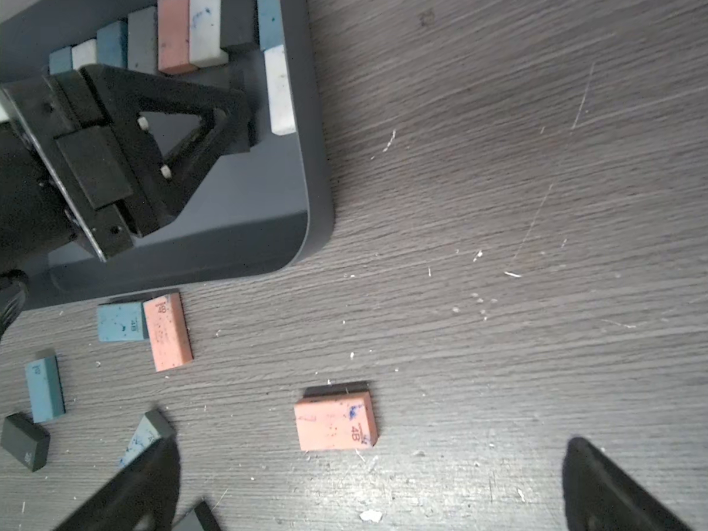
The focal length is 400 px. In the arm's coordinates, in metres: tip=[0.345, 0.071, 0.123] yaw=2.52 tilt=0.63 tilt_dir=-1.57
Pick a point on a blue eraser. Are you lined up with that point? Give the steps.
Blue eraser: at (43, 378)
Spot straight below the gripper: (471, 346)
Offset right in the picture ≈ -0.336 m
Offset up in the picture ≈ -0.054 m
Picture right, in the arm's axes = (cos(yaw), sin(yaw)) = (cos(2.52), sin(2.52)) = (-0.813, 0.582)
Picture up, in the arm's axes = (-sin(yaw), cos(yaw)) = (-0.582, -0.813)
Move = offset right × picture right + offset up × picture up = -0.336 × (-0.813, 0.582) + (-0.054) × (-0.582, -0.813) = (0.305, -0.152) m
New position = tip + move = (0.345, 0.071) + (0.305, -0.152) = (0.650, -0.081) m
Length of the move = √(0.305² + (-0.152)²) = 0.341 m
Lined up (within 0.02 m)? 0.341 ≥ 0.02, so no
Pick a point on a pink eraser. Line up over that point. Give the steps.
Pink eraser: at (336, 417)
Spot straight below the gripper: (471, 346)
Offset right in the picture ≈ -0.072 m
Offset up in the picture ≈ -0.040 m
Picture right, in the arm's axes = (cos(yaw), sin(yaw)) = (cos(2.52), sin(2.52)) = (-0.813, 0.582)
Picture up, in the arm's axes = (-sin(yaw), cos(yaw)) = (-0.582, -0.813)
Move = offset right × picture right + offset up × picture up = -0.072 × (-0.813, 0.582) + (-0.040) × (-0.582, -0.813) = (0.082, -0.009) m
New position = tip + move = (0.345, 0.071) + (0.082, -0.009) = (0.427, 0.062) m
Length of the move = √(0.082² + (-0.009)²) = 0.082 m
Lined up to begin with (within 0.02 m)? 0.082 ≥ 0.02, so no
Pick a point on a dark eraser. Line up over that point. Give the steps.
Dark eraser: at (23, 437)
Spot straight below the gripper: (471, 346)
Offset right in the picture ≈ -0.362 m
Offset up in the picture ≈ -0.102 m
Picture right, in the arm's axes = (cos(yaw), sin(yaw)) = (cos(2.52), sin(2.52)) = (-0.813, 0.582)
Picture up, in the arm's axes = (-sin(yaw), cos(yaw)) = (-0.582, -0.813)
Move = offset right × picture right + offset up × picture up = -0.362 × (-0.813, 0.582) + (-0.102) × (-0.582, -0.813) = (0.354, -0.128) m
New position = tip + move = (0.345, 0.071) + (0.354, -0.128) = (0.699, -0.057) m
Length of the move = √(0.354² + (-0.128)²) = 0.376 m
Lined up to begin with (within 0.02 m)? 0.376 ≥ 0.02, so no
